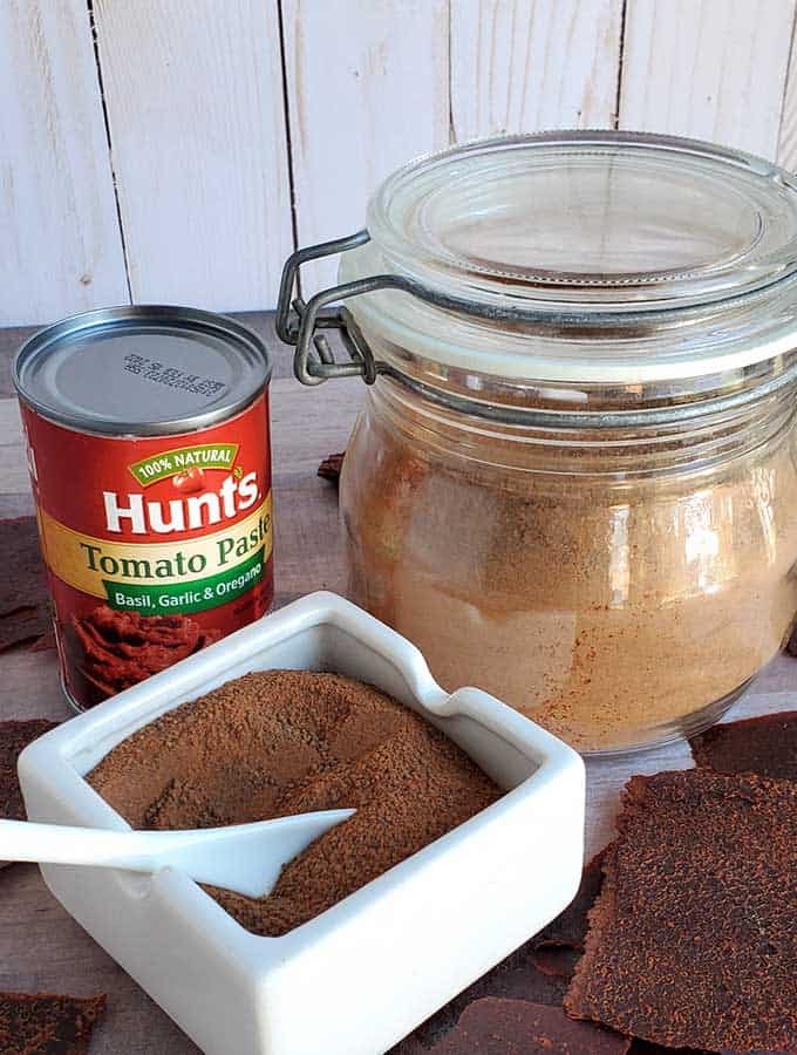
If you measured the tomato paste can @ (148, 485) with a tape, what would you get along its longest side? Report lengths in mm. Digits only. 81
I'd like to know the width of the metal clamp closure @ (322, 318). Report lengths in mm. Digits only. 29
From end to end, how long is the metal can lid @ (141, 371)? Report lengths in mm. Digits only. 56
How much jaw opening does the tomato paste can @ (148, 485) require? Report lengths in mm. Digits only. 51
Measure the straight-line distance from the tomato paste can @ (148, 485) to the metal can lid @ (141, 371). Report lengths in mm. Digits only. 32
